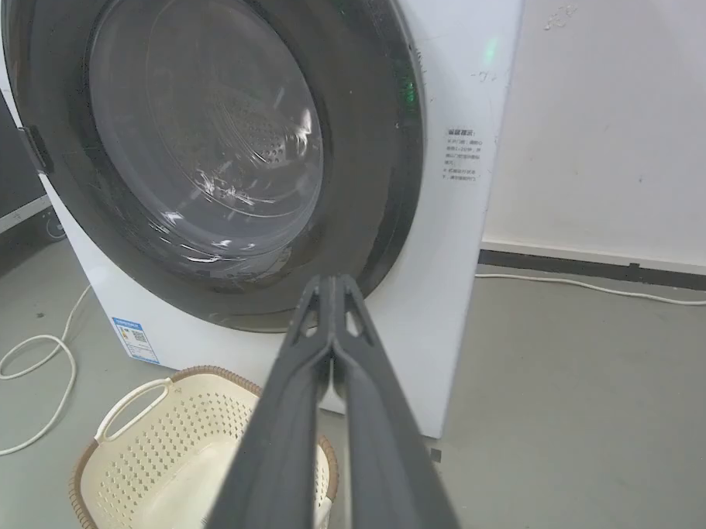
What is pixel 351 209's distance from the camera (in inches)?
14.17

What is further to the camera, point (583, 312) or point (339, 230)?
point (583, 312)

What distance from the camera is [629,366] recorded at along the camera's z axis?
0.742 m

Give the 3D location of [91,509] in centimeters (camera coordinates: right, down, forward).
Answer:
(-30.0, 28.2, 40.0)

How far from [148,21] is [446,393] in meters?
0.569

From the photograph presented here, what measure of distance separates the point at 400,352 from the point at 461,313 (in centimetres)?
10.7

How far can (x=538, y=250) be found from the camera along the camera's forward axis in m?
0.959

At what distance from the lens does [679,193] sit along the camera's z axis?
81.3 cm

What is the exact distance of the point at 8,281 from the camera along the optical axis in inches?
40.64

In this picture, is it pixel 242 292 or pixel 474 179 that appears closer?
pixel 474 179

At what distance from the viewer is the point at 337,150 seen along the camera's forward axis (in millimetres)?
343

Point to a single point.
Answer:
[332, 281]

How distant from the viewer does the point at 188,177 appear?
19.24 inches

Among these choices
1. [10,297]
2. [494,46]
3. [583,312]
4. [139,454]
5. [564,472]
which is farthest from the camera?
[10,297]

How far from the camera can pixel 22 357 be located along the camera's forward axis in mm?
774

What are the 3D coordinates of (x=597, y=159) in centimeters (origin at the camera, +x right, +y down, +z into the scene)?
(50.8, -22.0, 81.9)

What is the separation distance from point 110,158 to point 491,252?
2.817ft

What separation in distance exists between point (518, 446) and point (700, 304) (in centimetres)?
60.2
